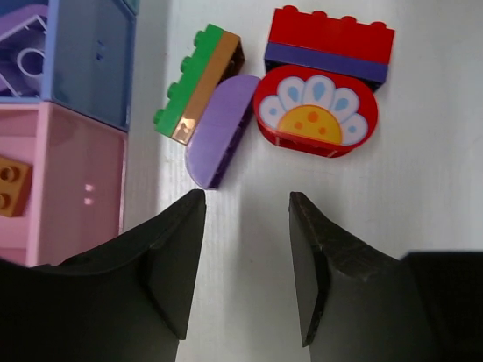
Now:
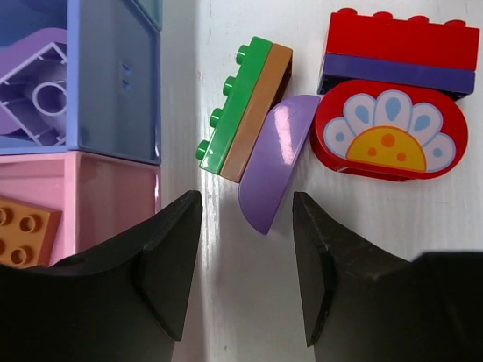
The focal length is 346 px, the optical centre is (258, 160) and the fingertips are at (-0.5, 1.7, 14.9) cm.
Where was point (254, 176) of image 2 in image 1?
[200, 140]
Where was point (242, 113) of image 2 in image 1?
[194, 87]
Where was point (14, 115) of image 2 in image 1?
[1, 74]
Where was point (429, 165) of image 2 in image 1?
[344, 139]
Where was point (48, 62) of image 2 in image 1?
[33, 32]
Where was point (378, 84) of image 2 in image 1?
[308, 70]
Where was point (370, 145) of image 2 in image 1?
[297, 120]
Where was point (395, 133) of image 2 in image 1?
[319, 111]
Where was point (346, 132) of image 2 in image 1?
[278, 108]
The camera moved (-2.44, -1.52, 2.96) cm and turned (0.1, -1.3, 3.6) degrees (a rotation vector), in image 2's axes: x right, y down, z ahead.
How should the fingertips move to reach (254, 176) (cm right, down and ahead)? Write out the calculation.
In image 1: (200, 140)
Lens distortion: small
With the camera's turn undone = (200, 140) rotated by (-0.1, 1.3, -3.6) degrees = (207, 144)
Shift in x = 207 - 254 = -47 px
Pixels from centre = 207 - 258 = -51 px
Depth = (focal length · move right - pixels from centre · move ahead) / shift = (346 · (-2.44) - (-51) · 2.96) / (-47) = (-844.24 - (-150.96)) / (-47) = -693.28 / (-47) = 14.8 cm
Right of the camera = (x - centre x) · depth / focal length = (254 - 258) · 14.8 / 346 = -0.2 cm
Down from the camera = (y - centre y) · depth / focal length = (176 - 160) · 14.8 / 346 = 0.7 cm
Offset = (right, down, depth) - fingertips = (-0.2, 0.7, 14.8) - (-0.5, 1.7, 14.9) = (0.3, -1.0, -0.1) cm
Between the fingers? maybe
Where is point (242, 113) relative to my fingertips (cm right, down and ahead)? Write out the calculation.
In image 1: (194, 87)
Lens distortion: small
With the camera's turn undone = (194, 87) rotated by (-0.1, 1.3, -3.6) degrees = (198, 92)
Shift in x = 198 - 242 = -44 px
Pixels from centre = 198 - 258 = -60 px
Depth = (focal length · move right - pixels from centre · move ahead) / shift = (346 · (-2.44) - (-60) · 2.96) / (-44) = (-844.24 - (-177.6)) / (-44) = -666.64 / (-44) = 15.2 cm
Right of the camera = (x - centre x) · depth / focal length = (242 - 258) · 15.2 / 346 = -0.7 cm
Down from the camera = (y - centre y) · depth / focal length = (113 - 160) · 15.2 / 346 = -2.1 cm
Offset = (right, down, depth) - fingertips = (-0.7, -2.1, 15.2) - (-0.5, 1.7, 14.9) = (-0.2, -3.8, 0.3) cm
Between the fingers? no
